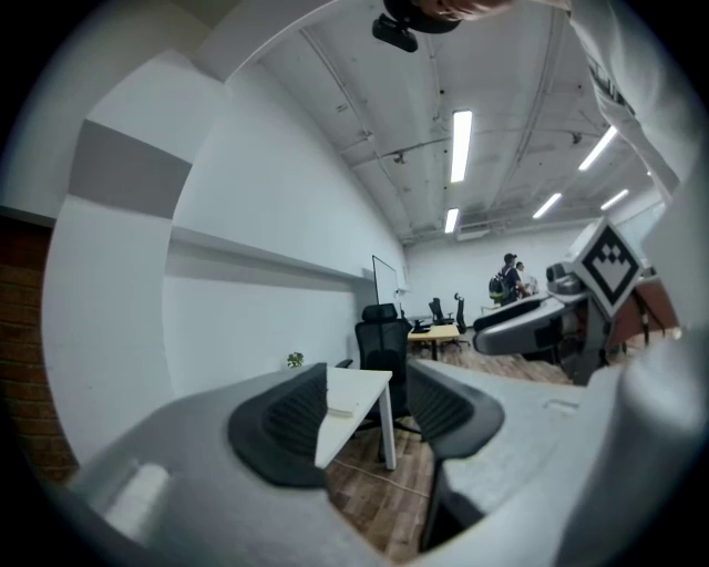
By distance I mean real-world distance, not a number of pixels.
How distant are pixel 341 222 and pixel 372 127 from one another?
46.64 inches

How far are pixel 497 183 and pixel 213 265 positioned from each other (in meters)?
4.241

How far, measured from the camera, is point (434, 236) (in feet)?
14.287

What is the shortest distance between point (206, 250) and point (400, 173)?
2620 mm

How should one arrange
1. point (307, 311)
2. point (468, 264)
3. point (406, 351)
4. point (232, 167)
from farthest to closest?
point (468, 264) → point (406, 351) → point (307, 311) → point (232, 167)

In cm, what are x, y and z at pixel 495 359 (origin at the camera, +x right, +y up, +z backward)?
(214.1, -118.7, -204.4)

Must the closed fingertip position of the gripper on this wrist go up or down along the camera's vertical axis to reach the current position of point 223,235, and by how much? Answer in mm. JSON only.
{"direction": "up", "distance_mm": 248}

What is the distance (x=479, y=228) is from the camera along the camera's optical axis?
3623 mm

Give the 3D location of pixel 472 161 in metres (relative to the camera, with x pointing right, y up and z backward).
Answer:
(1.793, 1.927, -1.976)

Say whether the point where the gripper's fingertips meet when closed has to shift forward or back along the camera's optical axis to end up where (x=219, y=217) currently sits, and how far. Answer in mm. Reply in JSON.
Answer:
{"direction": "forward", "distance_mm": 429}

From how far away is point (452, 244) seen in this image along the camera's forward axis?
4.273 m

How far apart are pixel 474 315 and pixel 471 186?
3045mm

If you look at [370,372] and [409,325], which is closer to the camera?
[370,372]

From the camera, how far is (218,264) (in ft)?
2.131

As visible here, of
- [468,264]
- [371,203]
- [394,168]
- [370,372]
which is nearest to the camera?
[370,372]

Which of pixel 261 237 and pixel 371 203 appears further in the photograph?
pixel 371 203

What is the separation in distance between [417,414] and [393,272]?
247.1 centimetres

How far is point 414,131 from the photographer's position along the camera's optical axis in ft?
4.855

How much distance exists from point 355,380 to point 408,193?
9.943ft

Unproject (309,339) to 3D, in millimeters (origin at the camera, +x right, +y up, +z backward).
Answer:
(-348, -402, -1139)

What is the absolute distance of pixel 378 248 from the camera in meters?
2.458

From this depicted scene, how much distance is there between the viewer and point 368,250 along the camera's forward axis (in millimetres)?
2059

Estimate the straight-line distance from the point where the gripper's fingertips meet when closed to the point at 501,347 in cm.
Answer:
12.2

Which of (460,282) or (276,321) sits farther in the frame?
(460,282)

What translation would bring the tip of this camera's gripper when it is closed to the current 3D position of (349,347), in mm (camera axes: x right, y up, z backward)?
(-95, -580, -1486)

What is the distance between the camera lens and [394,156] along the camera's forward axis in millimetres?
1687

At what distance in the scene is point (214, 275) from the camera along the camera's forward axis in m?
0.626
